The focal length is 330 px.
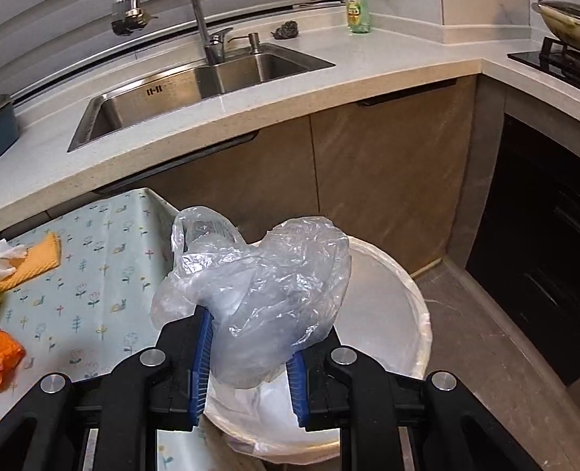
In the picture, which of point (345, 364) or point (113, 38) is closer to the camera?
point (345, 364)

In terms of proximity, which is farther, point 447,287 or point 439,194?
point 447,287

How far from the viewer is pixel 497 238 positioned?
87.1 centimetres

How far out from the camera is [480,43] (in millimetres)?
754

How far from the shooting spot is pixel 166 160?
0.494 m

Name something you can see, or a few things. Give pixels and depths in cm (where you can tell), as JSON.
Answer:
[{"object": "white-lined trash bin", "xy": [402, 313], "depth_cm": 34.3}, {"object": "clear plastic bag", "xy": [263, 297]}]

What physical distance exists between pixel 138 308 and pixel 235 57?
2.641 ft

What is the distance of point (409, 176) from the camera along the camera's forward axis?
0.788m

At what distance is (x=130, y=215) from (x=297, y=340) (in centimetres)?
42.5

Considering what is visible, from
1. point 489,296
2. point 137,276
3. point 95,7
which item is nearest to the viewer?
point 137,276

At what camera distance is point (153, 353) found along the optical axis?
0.075 m

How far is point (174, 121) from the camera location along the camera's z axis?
512 millimetres

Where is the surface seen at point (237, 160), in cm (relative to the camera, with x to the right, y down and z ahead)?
(-9.1, -13.2, 56.8)

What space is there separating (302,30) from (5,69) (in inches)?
39.93

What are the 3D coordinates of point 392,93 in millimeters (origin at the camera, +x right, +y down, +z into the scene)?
(214, -280, 605)

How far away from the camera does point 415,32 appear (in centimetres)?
79.0

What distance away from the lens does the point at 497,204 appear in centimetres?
82.5

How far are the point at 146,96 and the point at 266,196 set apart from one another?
527 millimetres
